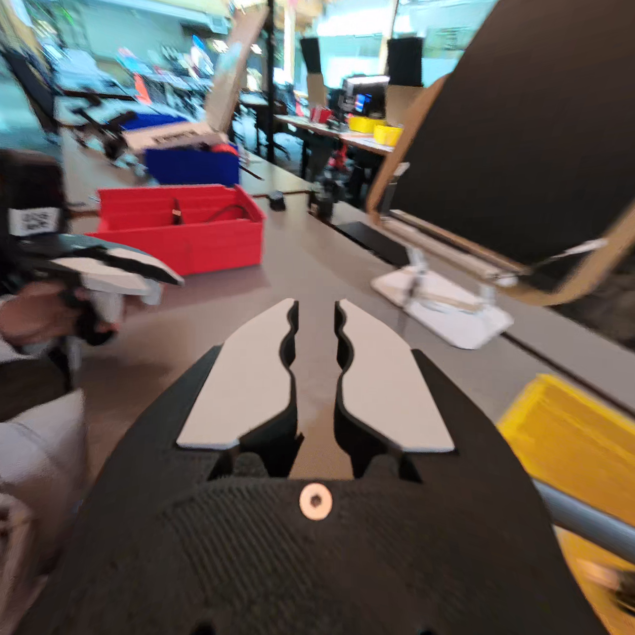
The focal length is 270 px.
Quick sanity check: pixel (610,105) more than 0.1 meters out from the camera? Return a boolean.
True
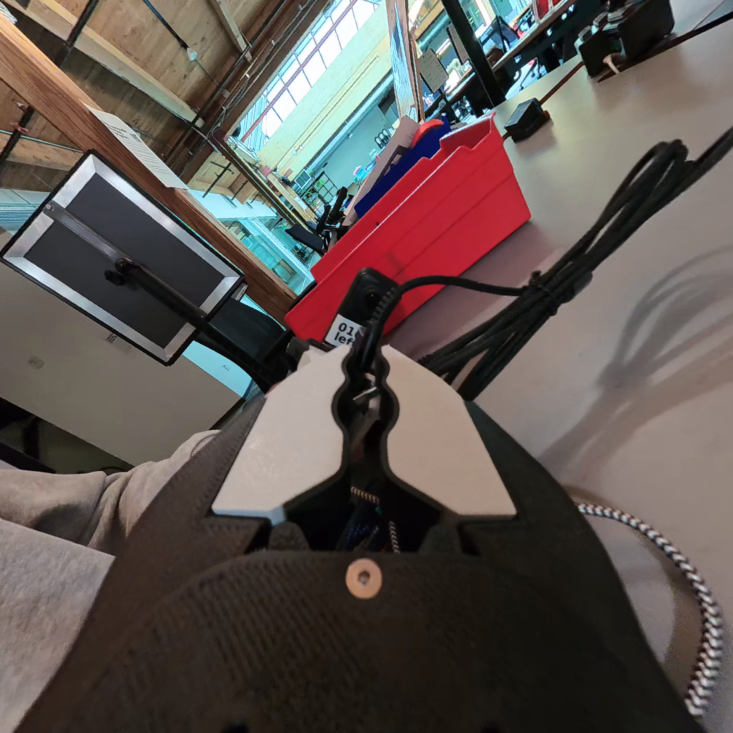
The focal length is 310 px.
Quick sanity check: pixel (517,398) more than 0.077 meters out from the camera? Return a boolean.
True
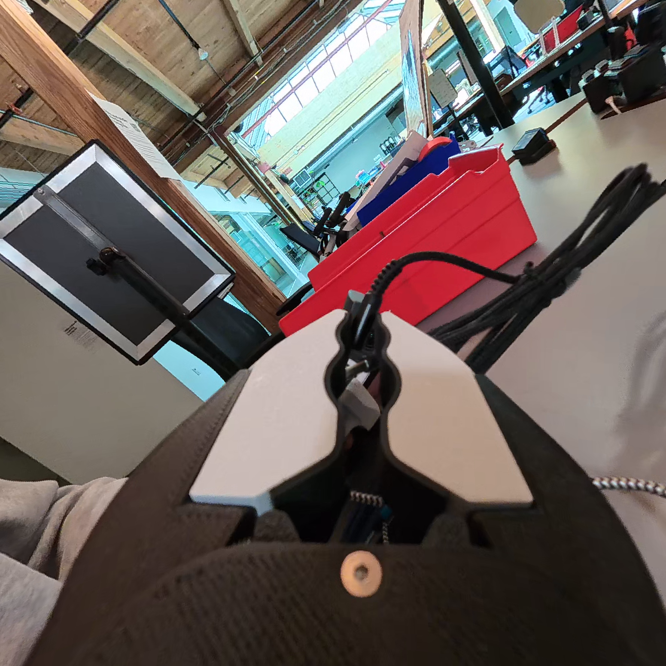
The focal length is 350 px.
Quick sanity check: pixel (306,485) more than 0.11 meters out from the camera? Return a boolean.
False
